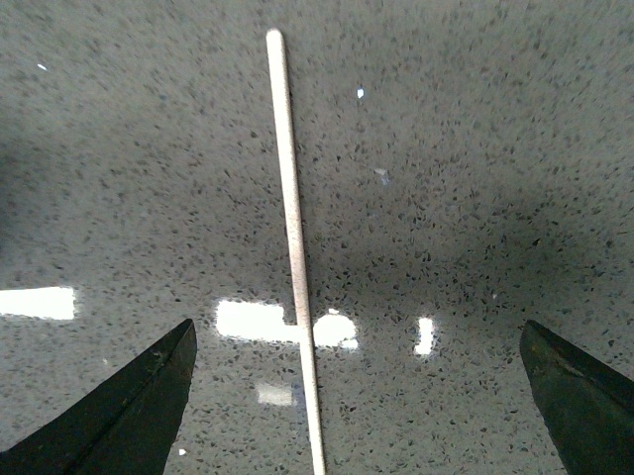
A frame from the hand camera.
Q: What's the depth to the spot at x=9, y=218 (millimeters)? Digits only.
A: 206
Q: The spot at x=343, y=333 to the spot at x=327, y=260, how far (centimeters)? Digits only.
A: 3
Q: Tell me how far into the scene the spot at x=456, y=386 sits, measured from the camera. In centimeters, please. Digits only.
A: 18
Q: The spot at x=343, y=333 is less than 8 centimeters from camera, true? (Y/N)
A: N
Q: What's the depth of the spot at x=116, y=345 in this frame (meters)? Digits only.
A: 0.20
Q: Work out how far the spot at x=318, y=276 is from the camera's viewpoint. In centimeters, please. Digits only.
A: 18
